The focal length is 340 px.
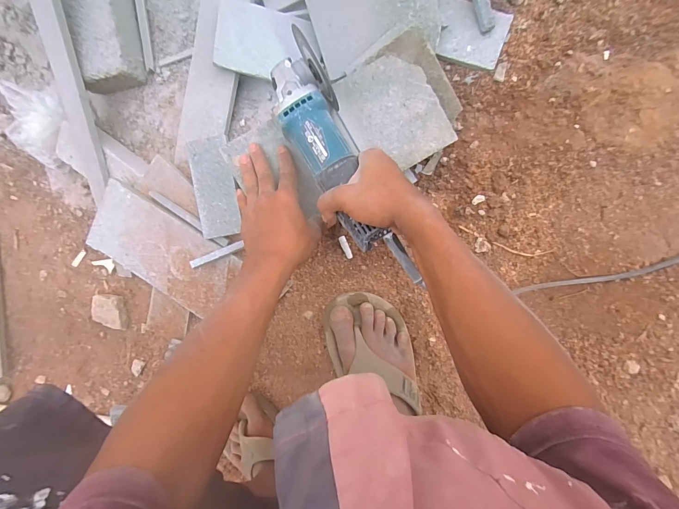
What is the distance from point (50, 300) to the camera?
0.65 meters

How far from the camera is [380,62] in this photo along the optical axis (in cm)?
46.3

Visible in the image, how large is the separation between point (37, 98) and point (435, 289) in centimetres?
69.9

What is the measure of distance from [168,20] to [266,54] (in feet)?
0.67

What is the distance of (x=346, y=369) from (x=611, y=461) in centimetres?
30.6

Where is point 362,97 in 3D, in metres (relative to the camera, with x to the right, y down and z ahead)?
(0.032, -0.216, 0.465)

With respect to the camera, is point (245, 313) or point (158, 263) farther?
point (158, 263)

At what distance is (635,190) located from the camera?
1.565 ft

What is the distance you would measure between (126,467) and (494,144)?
57.0cm

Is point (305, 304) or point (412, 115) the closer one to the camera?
point (412, 115)

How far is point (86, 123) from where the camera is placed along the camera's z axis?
0.53 m

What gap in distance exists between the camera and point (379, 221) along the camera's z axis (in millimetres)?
349

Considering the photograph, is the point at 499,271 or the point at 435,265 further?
the point at 499,271

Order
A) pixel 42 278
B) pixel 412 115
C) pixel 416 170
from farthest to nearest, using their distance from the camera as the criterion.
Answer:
pixel 42 278 > pixel 416 170 > pixel 412 115

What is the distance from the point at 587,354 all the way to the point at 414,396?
263 millimetres

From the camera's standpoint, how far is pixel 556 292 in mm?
510

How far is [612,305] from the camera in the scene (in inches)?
19.34

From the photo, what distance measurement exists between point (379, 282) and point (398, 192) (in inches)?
8.24

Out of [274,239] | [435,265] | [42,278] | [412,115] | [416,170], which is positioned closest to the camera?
[435,265]

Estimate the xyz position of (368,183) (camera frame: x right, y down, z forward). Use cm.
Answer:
(3.0, -7.3, 34.7)

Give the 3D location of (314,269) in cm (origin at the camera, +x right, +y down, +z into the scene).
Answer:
(-4.0, 2.3, 53.4)

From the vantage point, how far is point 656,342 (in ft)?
1.56

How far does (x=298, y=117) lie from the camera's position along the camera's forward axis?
38.7cm
